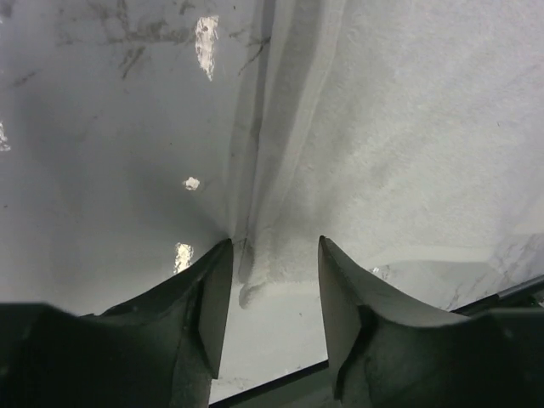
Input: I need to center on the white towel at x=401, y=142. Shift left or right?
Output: Right.
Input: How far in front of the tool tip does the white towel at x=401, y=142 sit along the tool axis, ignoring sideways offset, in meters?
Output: About 0.045 meters.
